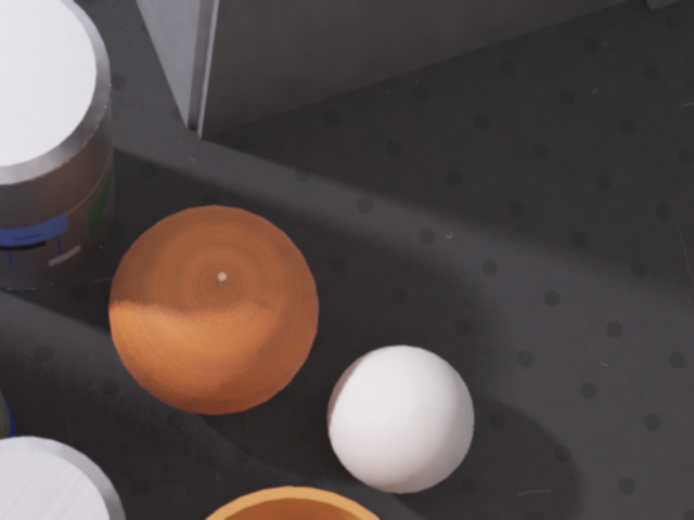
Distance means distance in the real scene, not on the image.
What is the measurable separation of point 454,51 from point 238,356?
0.171 m

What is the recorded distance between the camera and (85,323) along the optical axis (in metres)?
0.492

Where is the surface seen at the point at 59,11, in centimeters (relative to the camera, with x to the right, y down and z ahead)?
(-8.4, -7.2, 39.4)

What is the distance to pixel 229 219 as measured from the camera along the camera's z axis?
1.482 ft

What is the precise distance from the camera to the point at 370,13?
0.467m

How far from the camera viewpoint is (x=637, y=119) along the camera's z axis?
549 mm

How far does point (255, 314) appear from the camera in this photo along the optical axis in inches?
17.21

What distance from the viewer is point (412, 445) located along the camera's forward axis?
1.475 ft

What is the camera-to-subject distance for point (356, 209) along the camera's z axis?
0.520 meters

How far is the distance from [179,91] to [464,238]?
122 mm

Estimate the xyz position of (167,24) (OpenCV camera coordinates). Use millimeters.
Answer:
(-64, -84, 484)

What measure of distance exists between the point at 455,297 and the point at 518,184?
0.175 ft

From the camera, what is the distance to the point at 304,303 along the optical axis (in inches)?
17.76

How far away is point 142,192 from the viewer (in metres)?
0.510

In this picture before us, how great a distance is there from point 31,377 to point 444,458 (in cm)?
14.9

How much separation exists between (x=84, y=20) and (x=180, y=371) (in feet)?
0.382

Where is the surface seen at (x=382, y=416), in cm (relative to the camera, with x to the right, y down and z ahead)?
(1.2, 5.2, 45.0)
